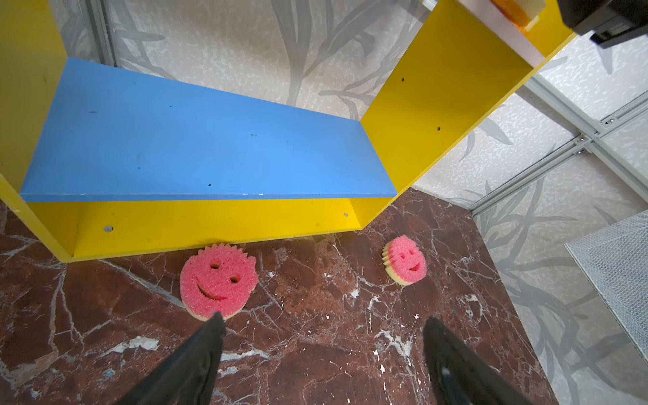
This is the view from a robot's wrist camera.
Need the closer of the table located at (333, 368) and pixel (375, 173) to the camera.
The table located at (333, 368).

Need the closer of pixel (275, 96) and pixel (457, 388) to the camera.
Pixel (457, 388).

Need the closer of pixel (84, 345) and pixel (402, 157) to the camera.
Pixel (84, 345).

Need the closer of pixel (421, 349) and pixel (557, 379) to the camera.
Pixel (421, 349).

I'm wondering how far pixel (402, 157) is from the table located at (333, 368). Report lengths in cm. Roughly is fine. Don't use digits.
Thirty-seven centimetres.

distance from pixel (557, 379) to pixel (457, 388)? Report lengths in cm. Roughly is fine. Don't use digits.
Eighty-nine centimetres.

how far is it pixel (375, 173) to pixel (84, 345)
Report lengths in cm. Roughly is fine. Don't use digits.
Forty-eight centimetres.

